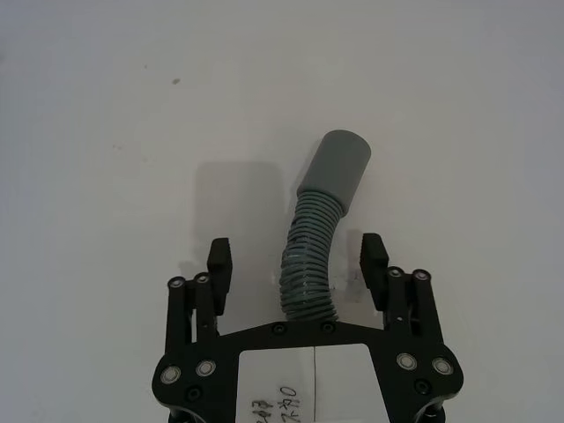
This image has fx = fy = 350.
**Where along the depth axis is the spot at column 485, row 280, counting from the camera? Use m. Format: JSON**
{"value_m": 0.194}

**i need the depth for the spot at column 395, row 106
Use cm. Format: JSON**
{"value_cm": 24.4}

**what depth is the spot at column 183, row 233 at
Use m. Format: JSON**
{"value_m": 0.216}

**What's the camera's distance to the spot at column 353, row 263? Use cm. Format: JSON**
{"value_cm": 20.1}

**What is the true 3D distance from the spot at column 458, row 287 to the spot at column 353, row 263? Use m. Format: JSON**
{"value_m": 0.059}

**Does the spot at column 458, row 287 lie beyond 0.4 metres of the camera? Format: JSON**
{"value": false}

